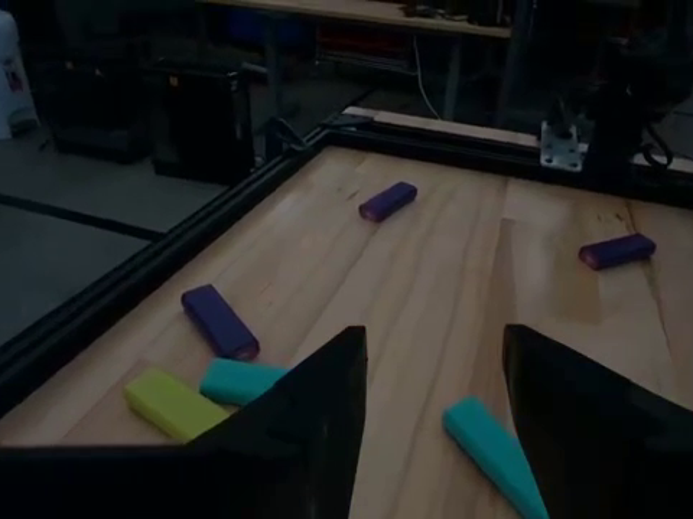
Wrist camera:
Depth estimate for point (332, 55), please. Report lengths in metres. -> 3.575 metres.
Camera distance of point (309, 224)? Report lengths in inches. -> 18.5 inches.
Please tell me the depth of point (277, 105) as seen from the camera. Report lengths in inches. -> 128.3 inches.
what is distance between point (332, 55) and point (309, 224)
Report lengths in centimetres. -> 345.5 centimetres.
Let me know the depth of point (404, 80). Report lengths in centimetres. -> 359.0 centimetres.
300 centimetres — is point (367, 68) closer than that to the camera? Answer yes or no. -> No.
